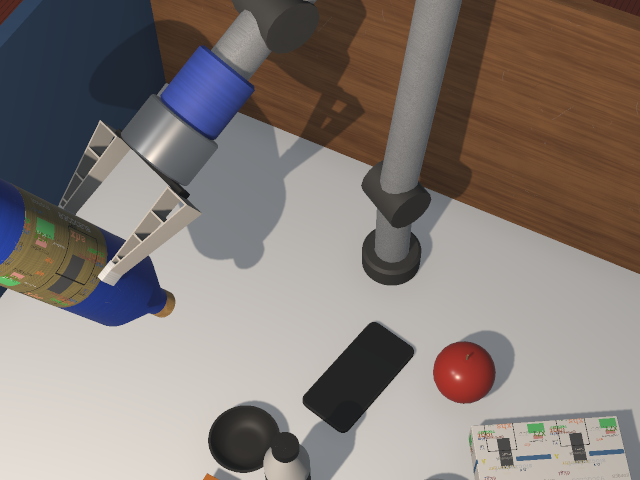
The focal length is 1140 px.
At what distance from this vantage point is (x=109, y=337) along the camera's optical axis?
1.456 m

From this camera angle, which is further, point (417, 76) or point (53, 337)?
point (53, 337)

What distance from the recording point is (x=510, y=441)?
1334mm

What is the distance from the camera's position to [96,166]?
1.116 meters

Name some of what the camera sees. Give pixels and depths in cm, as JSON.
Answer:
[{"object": "bottle", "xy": [71, 263], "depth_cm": 104.4}]

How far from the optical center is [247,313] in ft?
4.832

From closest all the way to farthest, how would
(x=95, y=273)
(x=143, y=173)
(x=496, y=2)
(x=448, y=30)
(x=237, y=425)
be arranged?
(x=95, y=273) → (x=448, y=30) → (x=496, y=2) → (x=237, y=425) → (x=143, y=173)

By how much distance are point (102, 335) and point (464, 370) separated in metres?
0.464

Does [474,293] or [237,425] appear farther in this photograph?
[474,293]

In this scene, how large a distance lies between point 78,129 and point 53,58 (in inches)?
5.67

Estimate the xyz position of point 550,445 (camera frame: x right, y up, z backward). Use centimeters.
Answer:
(27.0, -24.1, -133.1)

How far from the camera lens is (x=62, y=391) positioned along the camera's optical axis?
1.415 metres

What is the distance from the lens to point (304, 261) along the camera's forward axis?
4.971 feet

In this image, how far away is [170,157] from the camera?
105.8 centimetres

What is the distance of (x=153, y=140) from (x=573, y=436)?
0.624 meters

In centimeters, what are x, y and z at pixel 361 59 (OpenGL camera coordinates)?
(5.2, 22.7, -142.8)

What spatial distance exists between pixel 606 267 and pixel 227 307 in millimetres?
503

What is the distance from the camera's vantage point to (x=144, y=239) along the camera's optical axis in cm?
105.7
